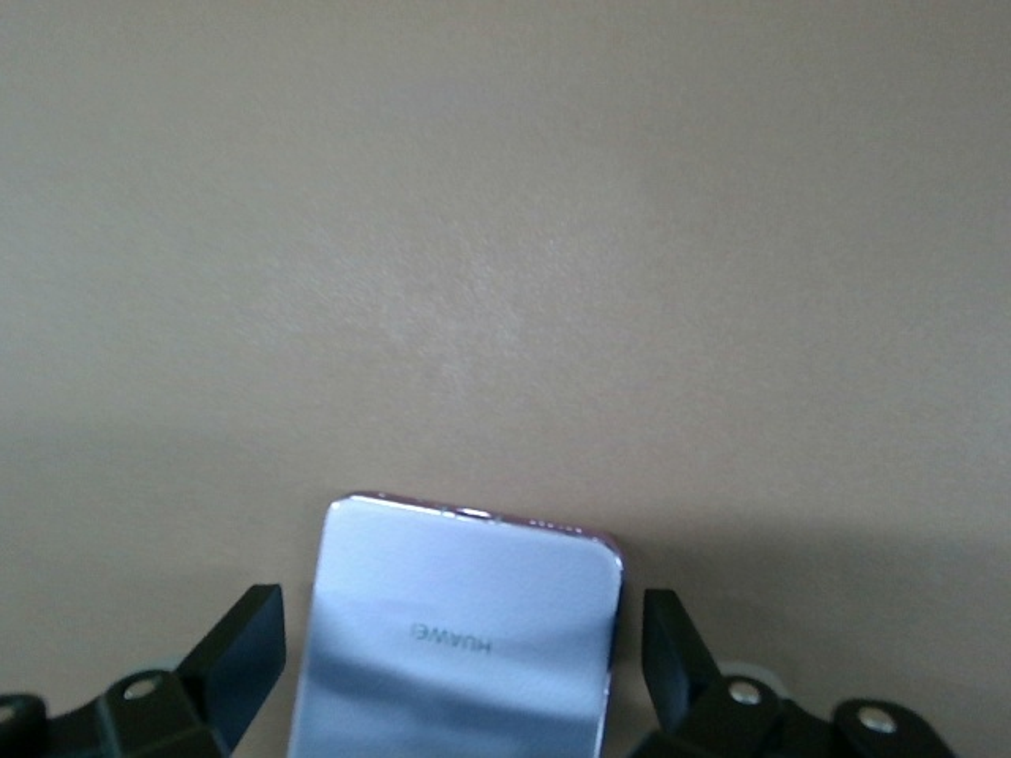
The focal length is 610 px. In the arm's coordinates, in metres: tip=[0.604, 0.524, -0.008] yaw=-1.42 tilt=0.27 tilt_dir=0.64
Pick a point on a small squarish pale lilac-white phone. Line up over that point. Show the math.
Small squarish pale lilac-white phone: pixel (458, 648)
Where the gripper would land: (469, 603)
Gap right in the image ≈ 0.000 m
Gap up in the image ≈ -0.009 m
Image right, in the arm's axes = (cos(yaw), sin(yaw)) = (cos(-1.42), sin(-1.42)) = (0.150, -0.989)
Image up, in the arm's axes = (-sin(yaw), cos(yaw)) = (0.989, 0.150)
Move = gap right × image right + gap up × image up = 0.000 × (0.150, -0.989) + (-0.009) × (0.989, 0.150) = (-0.009, -0.001) m
Target = tip + move = (0.604, 0.524) + (-0.009, -0.001) = (0.595, 0.523) m
Distance to move = √((-0.009)² + (-0.001)²) = 0.009 m
Lined up to begin with (within 0.02 m)? 0.009 < 0.02, so yes
